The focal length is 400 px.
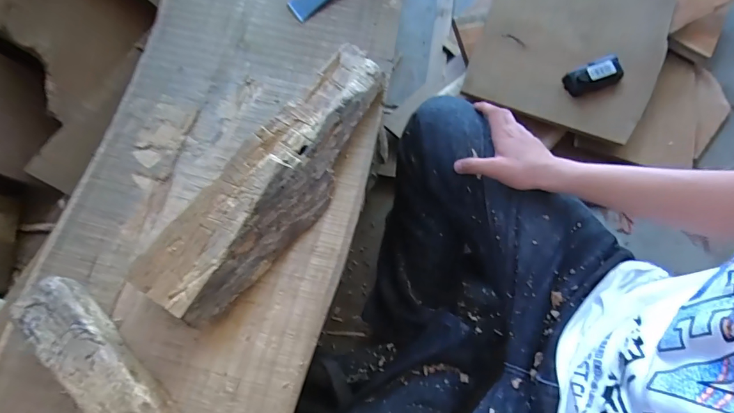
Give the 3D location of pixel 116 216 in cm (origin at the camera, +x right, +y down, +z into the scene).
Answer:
(-28.2, 1.1, 44.8)

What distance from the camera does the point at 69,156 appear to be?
0.632 meters

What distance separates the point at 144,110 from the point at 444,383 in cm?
54.9

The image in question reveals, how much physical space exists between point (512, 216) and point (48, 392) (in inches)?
21.34

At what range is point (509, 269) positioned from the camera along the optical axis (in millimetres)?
514

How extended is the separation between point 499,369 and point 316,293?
0.341 metres

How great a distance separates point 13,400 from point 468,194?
1.800 feet

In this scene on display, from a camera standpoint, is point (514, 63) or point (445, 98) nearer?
point (445, 98)

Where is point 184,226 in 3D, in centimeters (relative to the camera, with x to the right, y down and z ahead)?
(-18.2, 2.0, 39.7)

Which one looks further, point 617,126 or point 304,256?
point 617,126

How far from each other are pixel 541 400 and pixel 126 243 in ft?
1.561

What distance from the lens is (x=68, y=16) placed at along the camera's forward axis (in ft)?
2.054

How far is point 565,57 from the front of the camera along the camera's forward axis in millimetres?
772

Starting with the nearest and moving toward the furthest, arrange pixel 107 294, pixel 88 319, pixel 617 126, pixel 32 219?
pixel 88 319, pixel 107 294, pixel 32 219, pixel 617 126

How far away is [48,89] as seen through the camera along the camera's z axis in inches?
24.63

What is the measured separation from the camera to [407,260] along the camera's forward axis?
62.4cm

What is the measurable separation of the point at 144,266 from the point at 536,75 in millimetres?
727

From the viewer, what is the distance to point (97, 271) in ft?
1.417

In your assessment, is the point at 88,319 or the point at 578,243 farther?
the point at 578,243

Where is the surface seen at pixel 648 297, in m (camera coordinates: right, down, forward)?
(0.272, 0.088, 0.385)

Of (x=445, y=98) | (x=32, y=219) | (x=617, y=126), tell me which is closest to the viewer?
(x=445, y=98)

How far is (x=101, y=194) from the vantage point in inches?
18.05

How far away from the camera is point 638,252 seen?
76.5cm
